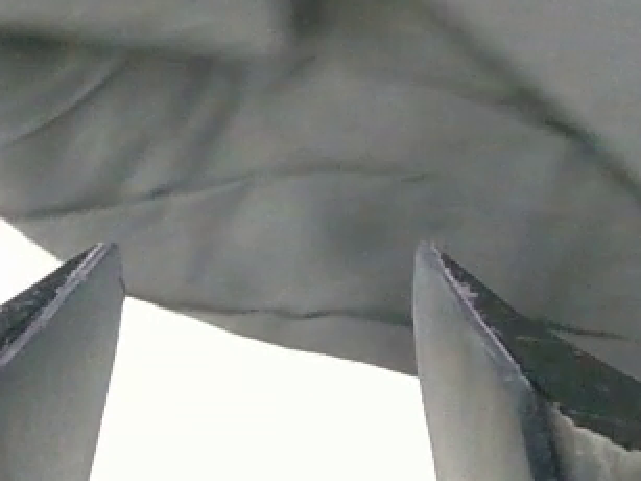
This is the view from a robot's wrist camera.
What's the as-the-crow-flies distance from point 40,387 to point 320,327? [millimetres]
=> 135
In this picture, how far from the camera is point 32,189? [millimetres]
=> 213
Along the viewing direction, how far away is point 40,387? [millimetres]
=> 104
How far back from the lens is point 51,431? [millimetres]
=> 108
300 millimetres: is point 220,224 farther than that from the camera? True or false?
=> False
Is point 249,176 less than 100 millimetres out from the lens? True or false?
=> False
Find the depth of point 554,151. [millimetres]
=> 211
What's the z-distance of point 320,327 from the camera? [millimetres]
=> 234
